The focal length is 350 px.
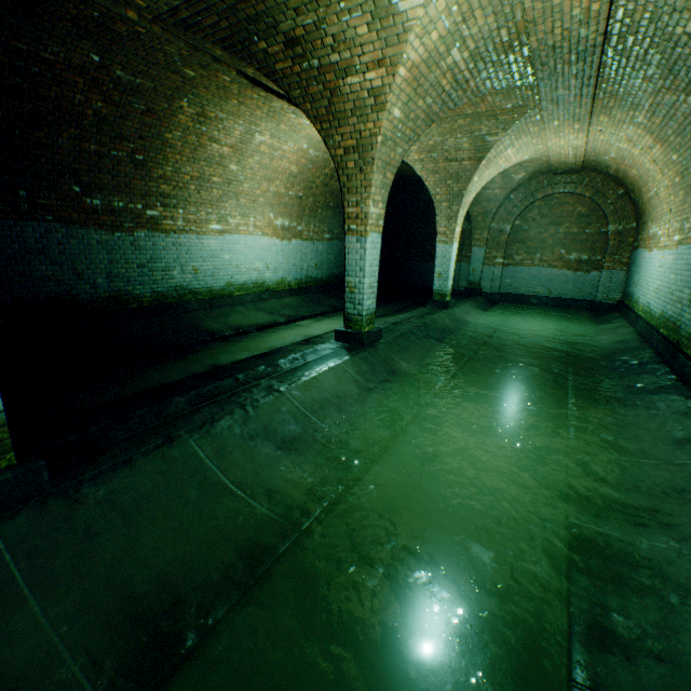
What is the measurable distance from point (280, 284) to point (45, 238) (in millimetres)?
6095

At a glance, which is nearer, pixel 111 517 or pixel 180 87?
pixel 111 517

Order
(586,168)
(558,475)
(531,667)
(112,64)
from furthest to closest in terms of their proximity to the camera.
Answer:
(586,168)
(112,64)
(558,475)
(531,667)

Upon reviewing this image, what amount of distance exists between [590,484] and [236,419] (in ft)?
10.9

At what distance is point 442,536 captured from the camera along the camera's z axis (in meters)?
2.66

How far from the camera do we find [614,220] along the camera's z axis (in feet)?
37.5

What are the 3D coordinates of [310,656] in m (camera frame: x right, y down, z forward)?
(-0.19, 1.66, 1.85)

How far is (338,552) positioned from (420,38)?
5270mm

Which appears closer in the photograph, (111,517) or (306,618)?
(306,618)

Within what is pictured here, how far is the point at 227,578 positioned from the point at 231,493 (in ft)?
2.30

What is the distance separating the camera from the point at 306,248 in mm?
12047

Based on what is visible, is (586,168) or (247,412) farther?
(586,168)

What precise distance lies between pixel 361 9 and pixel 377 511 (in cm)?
511

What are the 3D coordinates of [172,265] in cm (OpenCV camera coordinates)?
(-403, -187, 804)

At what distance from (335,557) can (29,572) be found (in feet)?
5.85

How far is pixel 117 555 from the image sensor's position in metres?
2.14

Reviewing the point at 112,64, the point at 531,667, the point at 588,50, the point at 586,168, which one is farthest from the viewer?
the point at 586,168

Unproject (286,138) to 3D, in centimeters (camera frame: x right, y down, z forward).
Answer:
(-147, -516, 862)

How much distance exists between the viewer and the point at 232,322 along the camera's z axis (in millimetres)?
8805

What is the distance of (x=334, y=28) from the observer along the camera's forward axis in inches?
158

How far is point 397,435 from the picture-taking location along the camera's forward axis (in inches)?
156

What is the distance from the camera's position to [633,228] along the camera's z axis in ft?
36.5

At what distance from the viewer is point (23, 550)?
1991 mm
